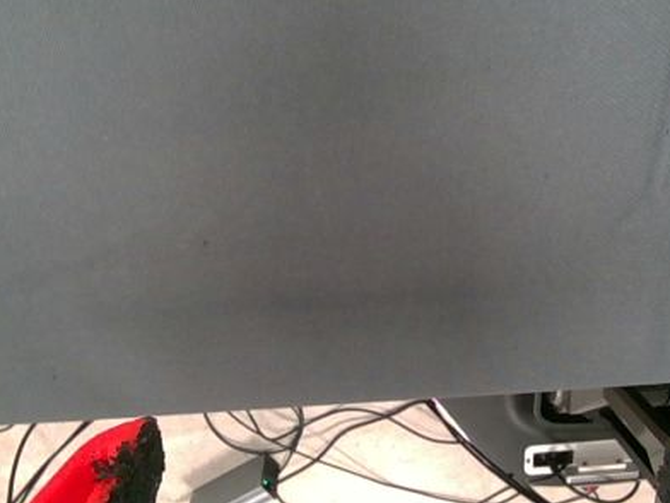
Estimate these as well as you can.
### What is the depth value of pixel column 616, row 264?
Depth: 196 mm.

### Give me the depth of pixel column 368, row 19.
Maybe 167 mm.

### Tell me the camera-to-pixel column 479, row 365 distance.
214 mm from the camera.

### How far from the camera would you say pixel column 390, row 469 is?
Approximately 1381 mm.

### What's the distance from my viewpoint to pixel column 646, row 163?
Pixel column 646, row 163 sits about 182 mm away.

